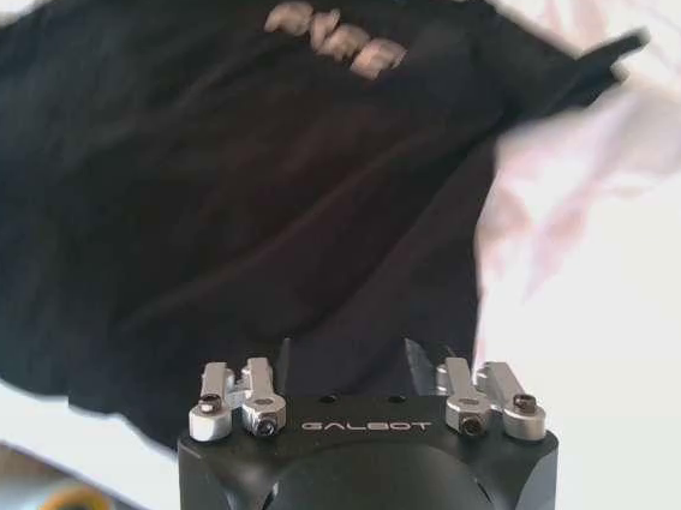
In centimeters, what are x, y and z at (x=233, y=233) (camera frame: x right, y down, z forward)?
(-7.3, -1.5, 31.8)

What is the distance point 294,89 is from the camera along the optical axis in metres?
0.399

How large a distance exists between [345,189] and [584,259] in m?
0.172

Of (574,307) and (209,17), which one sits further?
(209,17)

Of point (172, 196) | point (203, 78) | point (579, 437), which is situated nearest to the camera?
point (579, 437)

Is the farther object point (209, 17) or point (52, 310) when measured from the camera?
point (209, 17)

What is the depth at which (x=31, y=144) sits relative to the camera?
338 mm

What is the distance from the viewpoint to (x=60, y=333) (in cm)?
28.3

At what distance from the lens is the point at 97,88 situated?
37.8 cm

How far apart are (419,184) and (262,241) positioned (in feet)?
0.405

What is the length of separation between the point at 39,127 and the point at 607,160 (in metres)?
0.443

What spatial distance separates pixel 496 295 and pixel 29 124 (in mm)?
363

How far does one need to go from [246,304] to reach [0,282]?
163mm

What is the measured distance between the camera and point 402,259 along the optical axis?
318 millimetres

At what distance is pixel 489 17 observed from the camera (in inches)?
20.44

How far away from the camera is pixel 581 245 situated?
33.3 centimetres

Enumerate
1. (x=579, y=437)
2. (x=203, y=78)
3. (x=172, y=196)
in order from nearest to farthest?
(x=579, y=437) < (x=172, y=196) < (x=203, y=78)

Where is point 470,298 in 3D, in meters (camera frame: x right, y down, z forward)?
(0.083, 0.028, 0.307)

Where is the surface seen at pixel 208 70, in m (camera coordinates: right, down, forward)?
(-0.114, -0.160, 0.401)

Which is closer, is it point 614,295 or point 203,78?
point 614,295

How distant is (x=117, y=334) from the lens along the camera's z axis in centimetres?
27.9

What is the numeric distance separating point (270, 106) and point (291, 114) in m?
0.019

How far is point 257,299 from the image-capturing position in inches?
11.48
